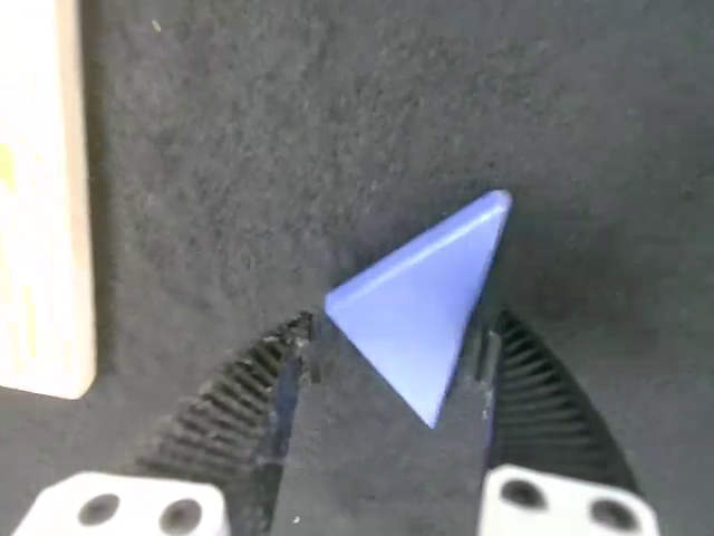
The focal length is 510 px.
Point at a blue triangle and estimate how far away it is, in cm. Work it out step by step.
Position in the image: (418, 295)
Edge pixels: (361, 272), (473, 311)
Size in the image = √((473 - 361)² + (311 - 272)²) = 119 px
True size ≈ 2.8 cm
Distance from the camera = focal length · true size / size in the image = 510 · 2.8 / 119 = 12.0 cm
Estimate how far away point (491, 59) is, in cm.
9.9
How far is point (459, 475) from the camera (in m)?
0.156
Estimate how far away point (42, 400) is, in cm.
14.8
